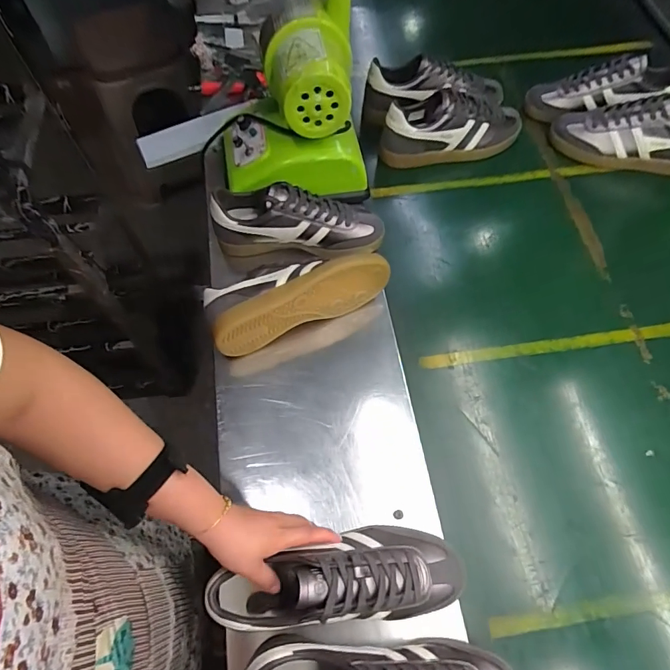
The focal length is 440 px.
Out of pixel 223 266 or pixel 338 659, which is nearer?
pixel 338 659

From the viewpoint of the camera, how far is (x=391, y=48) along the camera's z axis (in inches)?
46.27

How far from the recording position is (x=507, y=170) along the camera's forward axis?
86.1 cm

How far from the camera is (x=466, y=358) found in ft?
2.162

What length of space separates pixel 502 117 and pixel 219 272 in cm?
58.2

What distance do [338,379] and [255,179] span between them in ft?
1.162

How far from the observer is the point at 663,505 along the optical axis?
0.570 meters

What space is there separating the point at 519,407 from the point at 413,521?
23.0cm

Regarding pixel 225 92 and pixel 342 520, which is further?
pixel 225 92

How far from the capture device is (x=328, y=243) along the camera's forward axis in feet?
2.298

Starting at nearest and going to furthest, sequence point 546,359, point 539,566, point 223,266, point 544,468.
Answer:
point 539,566 < point 544,468 < point 546,359 < point 223,266

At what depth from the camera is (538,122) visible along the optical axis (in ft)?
2.952

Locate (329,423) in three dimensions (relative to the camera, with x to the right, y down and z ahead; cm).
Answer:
(-0.8, 12.2, 58.5)

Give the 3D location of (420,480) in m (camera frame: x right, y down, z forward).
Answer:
(0.111, 0.193, 0.559)

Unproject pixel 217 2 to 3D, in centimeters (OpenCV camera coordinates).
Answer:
(-27.6, -77.5, 111.4)

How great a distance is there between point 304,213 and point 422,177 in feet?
1.017

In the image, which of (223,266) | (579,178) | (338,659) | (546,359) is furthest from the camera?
(579,178)

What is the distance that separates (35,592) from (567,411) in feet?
2.051

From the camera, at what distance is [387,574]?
17.20 inches

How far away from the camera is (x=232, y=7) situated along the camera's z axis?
107.9 centimetres

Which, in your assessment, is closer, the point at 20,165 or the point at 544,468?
the point at 544,468

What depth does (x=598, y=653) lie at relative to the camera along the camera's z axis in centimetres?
49.1

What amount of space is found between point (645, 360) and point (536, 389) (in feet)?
0.585
